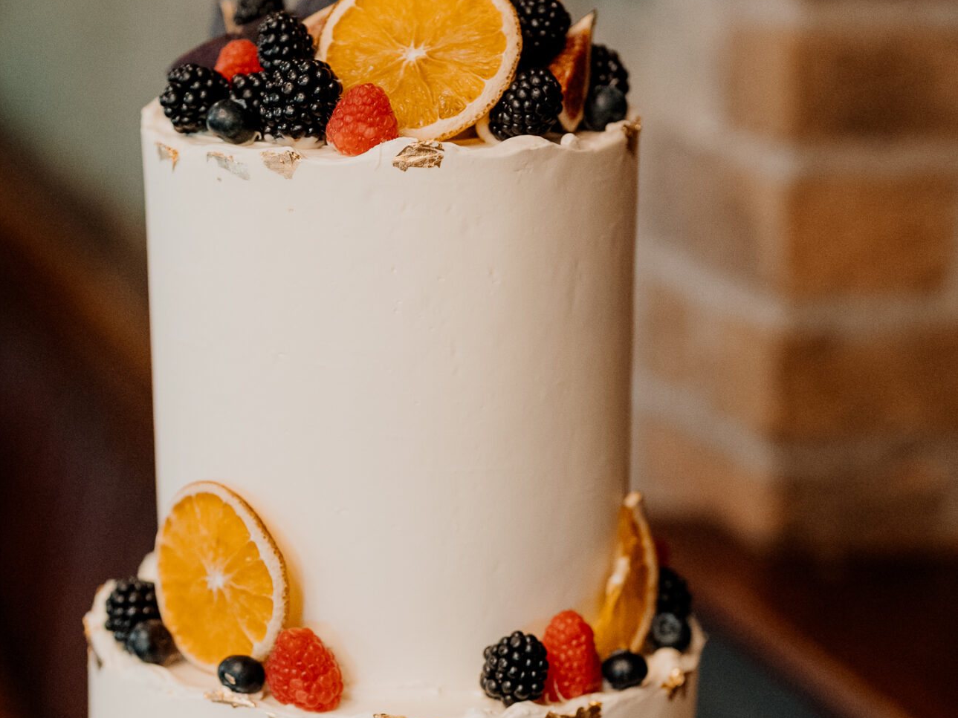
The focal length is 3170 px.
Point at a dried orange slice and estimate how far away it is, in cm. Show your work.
Pixel: (426, 43)
Edges: (333, 13), (511, 72)
Size in the image = sqrt((511 - 333)^2 + (72 - 13)^2) = 188 px
Real size: about 5.7 cm
Depth = focal length * real size / size in the image = 3170 * 5.7 / 188 = 96.1 cm
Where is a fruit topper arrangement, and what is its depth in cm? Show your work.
Pixel: (401, 55)
Edges: (169, 73), (606, 47)
Size in the image = sqrt((606 - 169)^2 + (73 - 47)^2) = 438 px
Real size: about 13.4 cm
Depth = focal length * real size / size in the image = 3170 * 13.4 / 438 = 97.0 cm
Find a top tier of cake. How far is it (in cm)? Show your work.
Pixel: (399, 378)
Edges: (285, 144), (513, 623)
Size in the image = sqrt((513 - 285)^2 + (623 - 144)^2) = 530 px
Real size: about 16.5 cm
Depth = focal length * real size / size in the image = 3170 * 16.5 / 530 = 98.7 cm
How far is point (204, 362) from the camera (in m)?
0.997
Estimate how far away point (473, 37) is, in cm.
96.2
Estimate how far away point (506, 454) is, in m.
0.985
